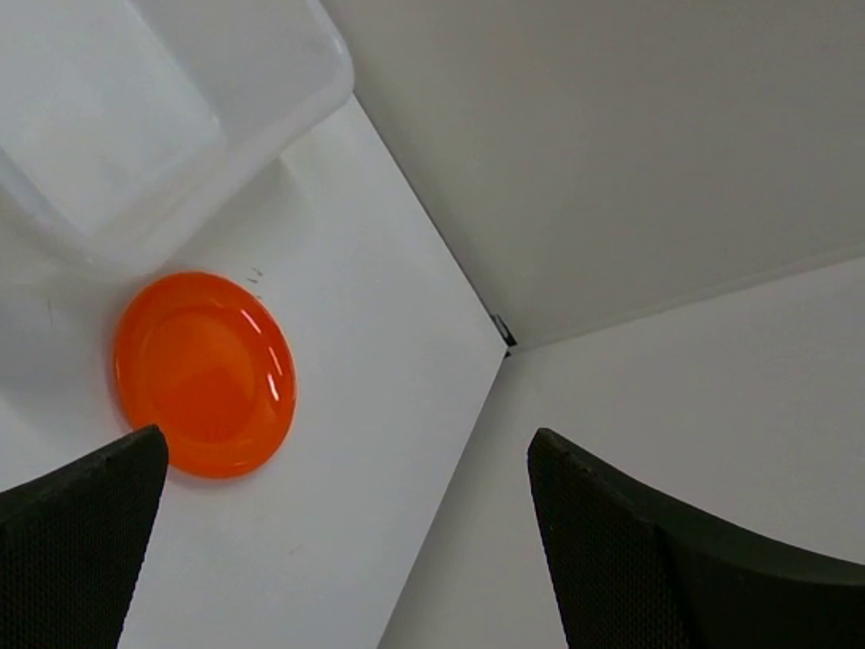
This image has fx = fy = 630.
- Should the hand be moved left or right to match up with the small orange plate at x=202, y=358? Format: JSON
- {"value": "left"}
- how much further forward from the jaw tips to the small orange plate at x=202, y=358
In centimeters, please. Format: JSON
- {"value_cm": 21.0}
